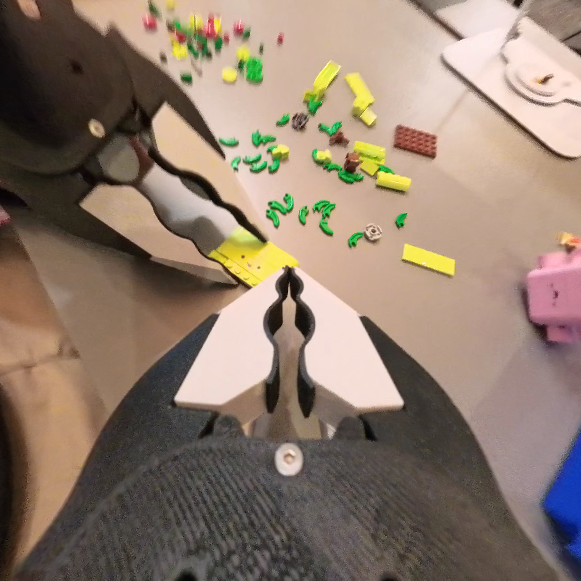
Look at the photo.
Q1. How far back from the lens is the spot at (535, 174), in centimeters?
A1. From the lens, the spot at (535, 174) is about 28.0 cm away.

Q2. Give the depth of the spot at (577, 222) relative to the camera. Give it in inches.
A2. From the lens, the spot at (577, 222) is about 10.3 in away.

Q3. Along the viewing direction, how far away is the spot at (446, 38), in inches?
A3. The spot at (446, 38) has a depth from the camera of 13.9 in.

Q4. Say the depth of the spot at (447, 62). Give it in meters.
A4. The spot at (447, 62) lies at roughly 0.328 m from the camera.

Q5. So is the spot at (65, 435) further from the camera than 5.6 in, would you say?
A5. Yes.

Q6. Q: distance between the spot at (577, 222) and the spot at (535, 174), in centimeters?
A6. The spot at (535, 174) lies at a distance from the spot at (577, 222) of about 6.9 cm.

